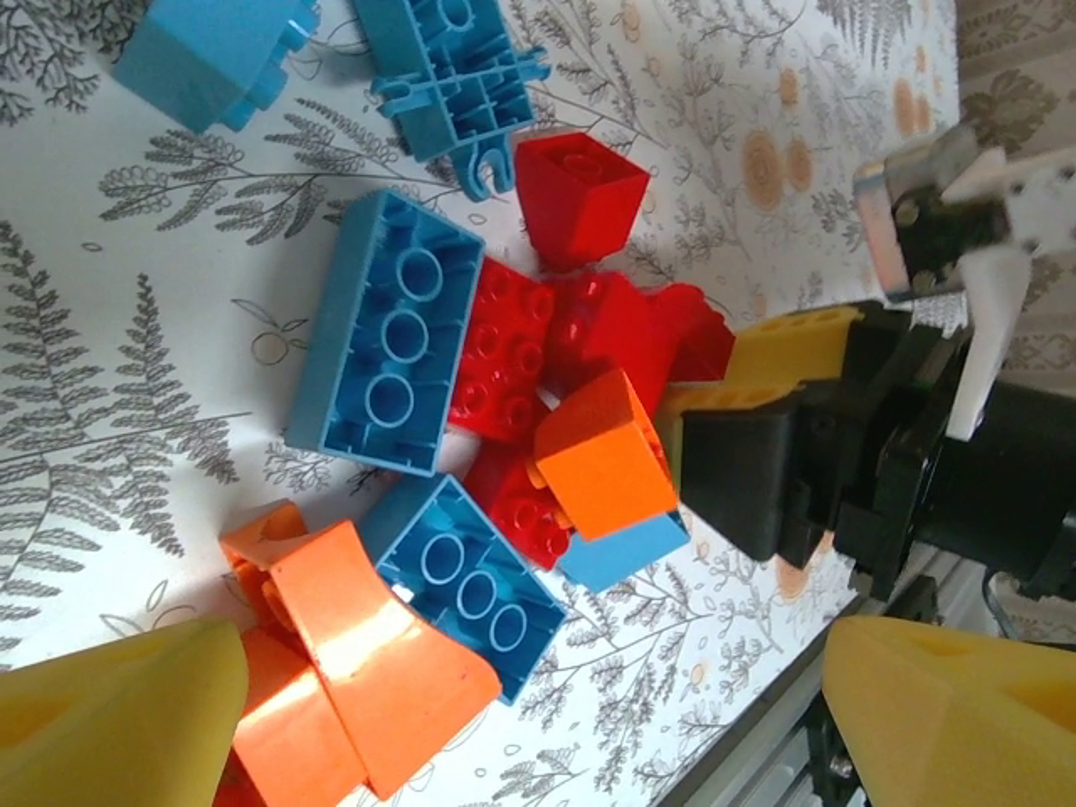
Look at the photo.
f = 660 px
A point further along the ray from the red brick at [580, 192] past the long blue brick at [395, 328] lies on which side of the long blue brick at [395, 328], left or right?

left

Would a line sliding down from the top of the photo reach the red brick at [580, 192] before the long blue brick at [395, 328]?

yes

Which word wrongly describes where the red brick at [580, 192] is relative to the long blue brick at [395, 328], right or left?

left

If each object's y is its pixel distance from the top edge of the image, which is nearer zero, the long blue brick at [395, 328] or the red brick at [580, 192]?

the red brick

